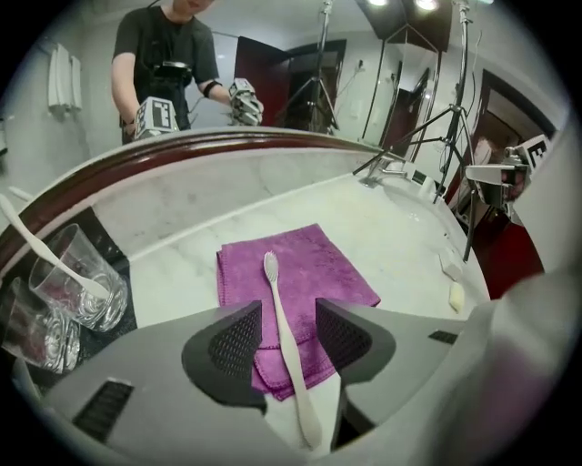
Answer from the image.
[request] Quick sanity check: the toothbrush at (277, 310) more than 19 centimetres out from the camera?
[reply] Nope
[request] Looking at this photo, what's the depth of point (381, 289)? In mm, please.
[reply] Approximately 151 millimetres
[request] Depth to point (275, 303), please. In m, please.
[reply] Approximately 0.117 metres
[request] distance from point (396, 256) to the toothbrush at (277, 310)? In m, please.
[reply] Approximately 0.220 metres
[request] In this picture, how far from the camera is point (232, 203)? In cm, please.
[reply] Approximately 21.9 centimetres
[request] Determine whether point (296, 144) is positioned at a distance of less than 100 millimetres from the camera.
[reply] Nope
